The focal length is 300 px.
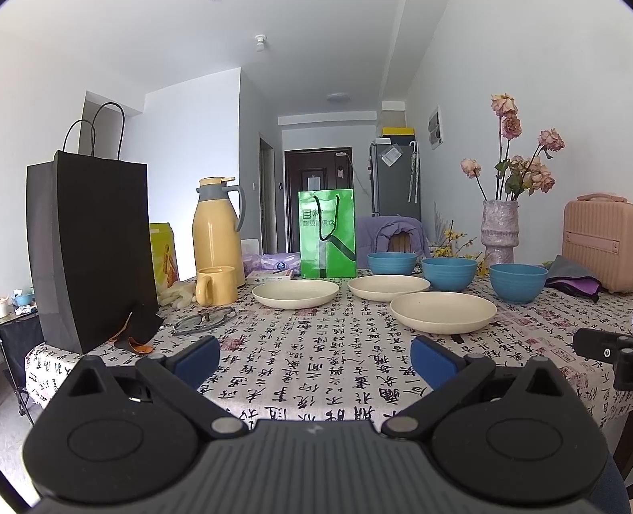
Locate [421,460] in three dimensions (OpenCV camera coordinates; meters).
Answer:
(0.020, 0.039, 0.046)

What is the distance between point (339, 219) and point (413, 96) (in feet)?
10.290

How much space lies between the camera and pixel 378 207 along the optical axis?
3.467 metres

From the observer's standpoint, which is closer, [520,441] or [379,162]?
[520,441]

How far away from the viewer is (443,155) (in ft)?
7.786

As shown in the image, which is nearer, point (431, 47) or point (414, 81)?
point (431, 47)

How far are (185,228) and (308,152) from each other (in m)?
2.847

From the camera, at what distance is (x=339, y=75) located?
3226 millimetres

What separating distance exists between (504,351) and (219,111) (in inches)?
135.47

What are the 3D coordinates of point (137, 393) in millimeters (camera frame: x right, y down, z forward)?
(-60, 45, 80)

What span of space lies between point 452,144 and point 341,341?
225.3cm

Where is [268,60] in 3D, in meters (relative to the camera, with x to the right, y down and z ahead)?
(-0.534, -2.198, 2.799)

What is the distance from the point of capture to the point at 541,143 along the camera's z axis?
701 millimetres

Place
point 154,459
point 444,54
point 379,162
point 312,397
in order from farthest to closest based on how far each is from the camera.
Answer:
point 379,162 > point 444,54 > point 312,397 > point 154,459

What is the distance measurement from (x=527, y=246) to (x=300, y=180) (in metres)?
4.462

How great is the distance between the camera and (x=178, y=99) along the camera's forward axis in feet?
9.800

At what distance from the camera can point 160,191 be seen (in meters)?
3.142

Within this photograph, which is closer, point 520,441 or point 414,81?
point 520,441

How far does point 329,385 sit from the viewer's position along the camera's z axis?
1.041 ft

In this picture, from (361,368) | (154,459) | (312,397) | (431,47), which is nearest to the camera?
(154,459)

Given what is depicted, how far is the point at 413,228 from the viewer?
1509 mm

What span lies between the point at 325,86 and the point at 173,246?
365.4 centimetres

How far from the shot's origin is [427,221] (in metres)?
3.070
